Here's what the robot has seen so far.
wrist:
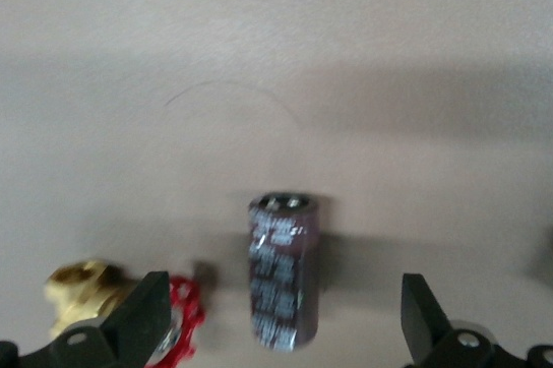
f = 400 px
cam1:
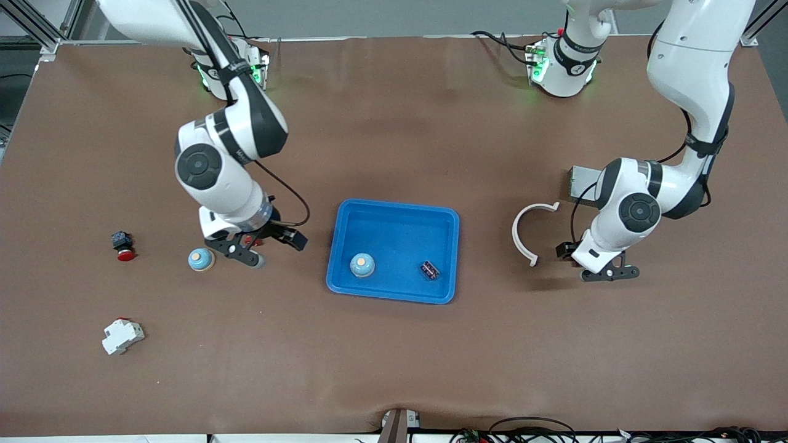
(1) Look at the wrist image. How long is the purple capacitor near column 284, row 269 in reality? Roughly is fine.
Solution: about 3 inches
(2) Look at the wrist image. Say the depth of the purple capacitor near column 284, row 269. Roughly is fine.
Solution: about 6 inches
